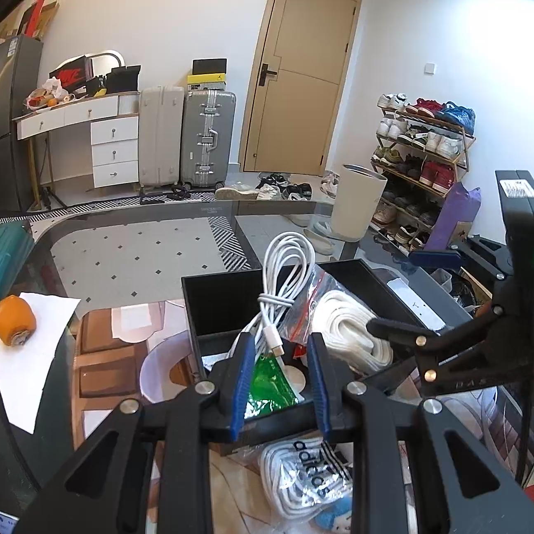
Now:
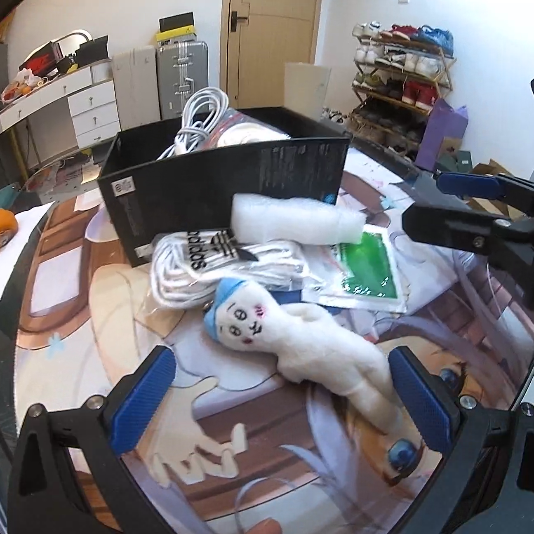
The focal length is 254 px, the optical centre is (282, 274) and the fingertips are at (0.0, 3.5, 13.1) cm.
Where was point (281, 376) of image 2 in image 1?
out of view
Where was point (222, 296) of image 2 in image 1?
[342, 511]
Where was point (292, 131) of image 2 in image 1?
[373, 304]
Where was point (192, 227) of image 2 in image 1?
[292, 431]
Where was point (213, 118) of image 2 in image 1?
[299, 278]
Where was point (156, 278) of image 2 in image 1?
[280, 497]
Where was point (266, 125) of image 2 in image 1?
[351, 294]
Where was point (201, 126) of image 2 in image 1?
[289, 294]
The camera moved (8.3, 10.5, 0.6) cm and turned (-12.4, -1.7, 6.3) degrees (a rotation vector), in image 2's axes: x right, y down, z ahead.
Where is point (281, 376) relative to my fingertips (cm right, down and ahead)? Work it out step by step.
In image 1: out of view, so can't triangulate
Depth by eye ≈ 12.4 cm
Right of the camera ≈ 0.0 cm
Down from the camera ≈ 5.3 cm
Offset = (right, down, depth) - fingertips = (0.0, 5.3, 12.4) - (0.0, 3.5, 13.1) = (0.0, 1.8, -0.7) cm
Between the fingers? maybe
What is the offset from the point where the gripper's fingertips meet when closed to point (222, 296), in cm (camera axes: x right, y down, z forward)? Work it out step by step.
In image 1: (342, 511)
Lens distortion: too large to triangulate
Depth by eye ≈ 12.1 cm
Right of the camera = (x - centre x) · depth / focal length = (222 - 282) · 12.1 / 254 = -2.9 cm
Down from the camera = (y - centre y) · depth / focal length = (296 - 274) · 12.1 / 254 = 1.0 cm
Offset = (right, down, depth) - fingertips = (-2.9, 1.0, 12.1) - (0.0, 3.5, 13.1) = (-2.9, -2.5, -1.0) cm
Between the fingers? no
